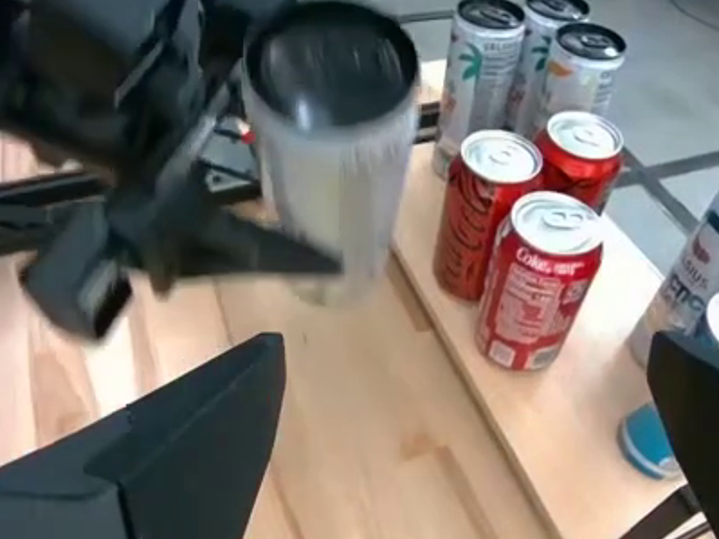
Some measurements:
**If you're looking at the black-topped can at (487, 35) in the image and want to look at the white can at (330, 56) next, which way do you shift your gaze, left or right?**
left

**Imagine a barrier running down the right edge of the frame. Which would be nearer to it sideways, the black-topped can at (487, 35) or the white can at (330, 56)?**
the black-topped can

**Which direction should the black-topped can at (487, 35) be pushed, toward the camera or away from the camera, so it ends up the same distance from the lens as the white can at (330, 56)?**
toward the camera

